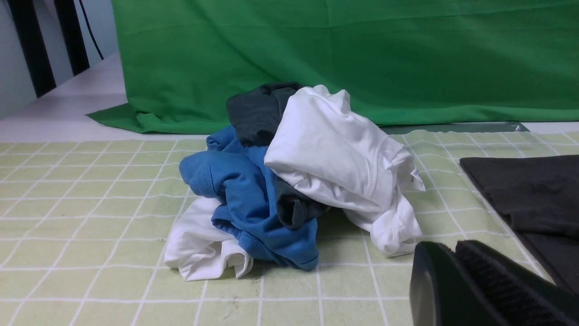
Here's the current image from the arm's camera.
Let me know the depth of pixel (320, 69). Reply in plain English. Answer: Pixel (320, 69) sits 632 mm from the camera.
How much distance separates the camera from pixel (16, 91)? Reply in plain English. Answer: The range from the camera to pixel (16, 91) is 925 mm.
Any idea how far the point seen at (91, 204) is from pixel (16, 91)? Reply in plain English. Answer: The Euclidean distance from the point seen at (91, 204) to pixel (16, 91) measures 653 mm.
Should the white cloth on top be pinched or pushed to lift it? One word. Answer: Pinched
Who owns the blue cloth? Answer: I can't tell from the photo who owns it.
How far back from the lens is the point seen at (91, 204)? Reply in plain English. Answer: From the lens, the point seen at (91, 204) is about 455 mm away.
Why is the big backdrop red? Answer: The backdrop is actually green, not red.
